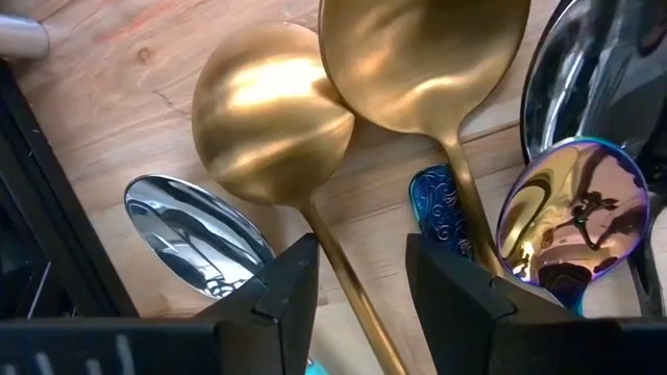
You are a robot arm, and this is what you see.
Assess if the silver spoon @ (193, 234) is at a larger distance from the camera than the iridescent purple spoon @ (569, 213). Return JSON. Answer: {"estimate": true}
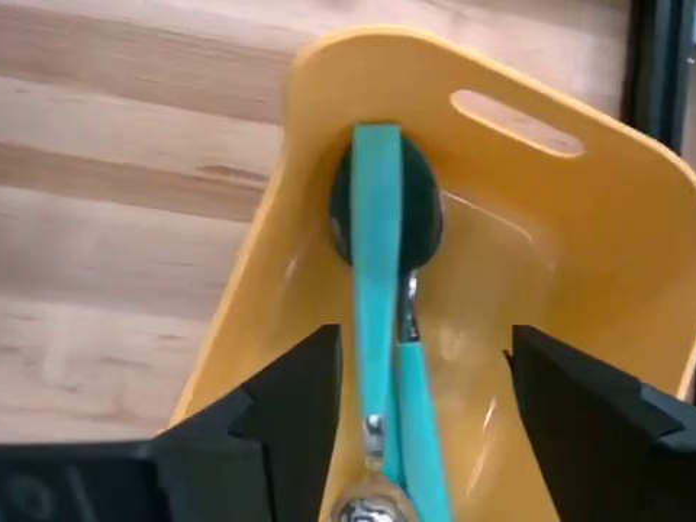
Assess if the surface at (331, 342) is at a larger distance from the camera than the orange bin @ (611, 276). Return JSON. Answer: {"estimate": false}
